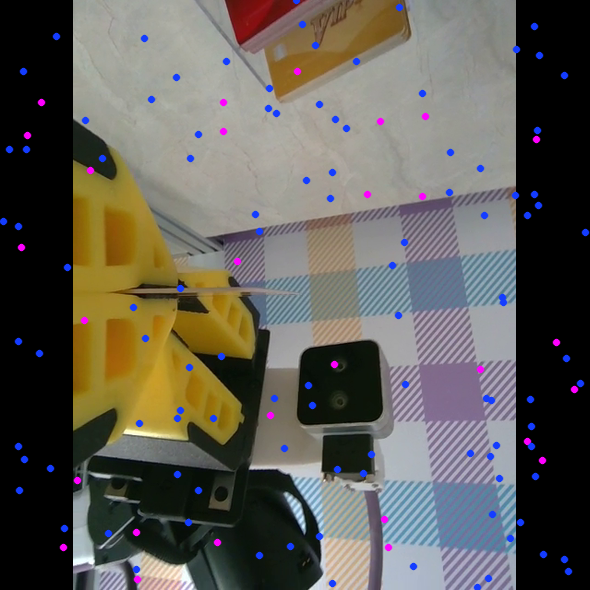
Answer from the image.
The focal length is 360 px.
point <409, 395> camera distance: 23.3 in.
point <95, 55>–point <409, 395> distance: 23.1 in.
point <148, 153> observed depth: 16.6 in.
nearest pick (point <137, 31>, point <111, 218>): Point <111, 218>.
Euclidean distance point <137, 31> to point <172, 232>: 15.7 in.
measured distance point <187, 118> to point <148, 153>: 3.3 in.
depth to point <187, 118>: 14.4 in.
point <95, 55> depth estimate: 11.5 in.
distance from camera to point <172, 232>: 25.5 in.
